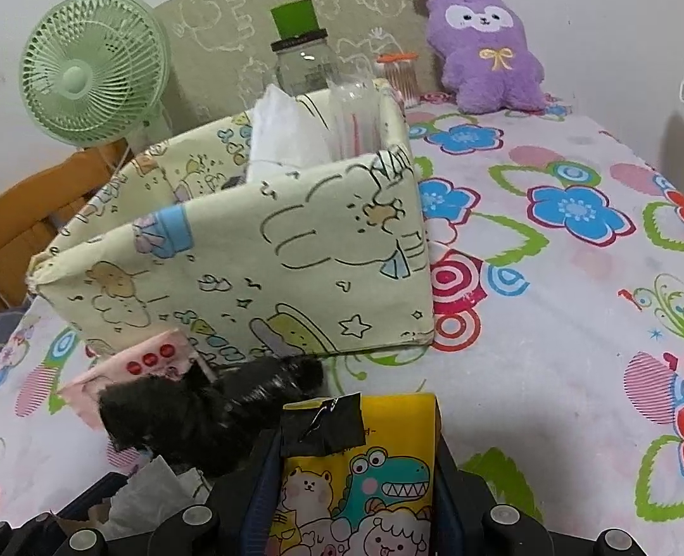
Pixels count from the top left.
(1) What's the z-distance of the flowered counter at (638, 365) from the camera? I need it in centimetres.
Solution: The depth is 14.1 cm.
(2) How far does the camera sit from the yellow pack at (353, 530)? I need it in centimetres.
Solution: 8.4 cm from the camera.
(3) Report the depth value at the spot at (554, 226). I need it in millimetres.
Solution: Its depth is about 234 mm.
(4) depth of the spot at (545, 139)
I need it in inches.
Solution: Looks like 13.8 in.
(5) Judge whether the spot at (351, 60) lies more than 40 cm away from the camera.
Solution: yes
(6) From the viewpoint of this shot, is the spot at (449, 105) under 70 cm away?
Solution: yes
